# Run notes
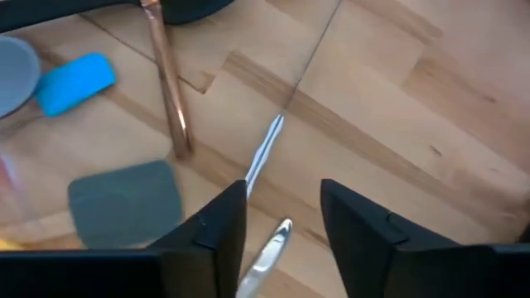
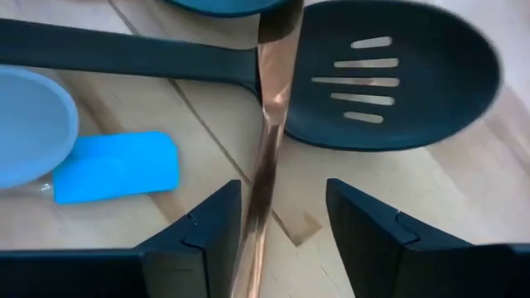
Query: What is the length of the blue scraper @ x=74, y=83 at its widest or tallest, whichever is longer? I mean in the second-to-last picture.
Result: About 6.3 cm
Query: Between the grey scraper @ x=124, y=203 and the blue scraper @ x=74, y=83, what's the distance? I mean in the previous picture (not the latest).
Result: About 10.0 cm
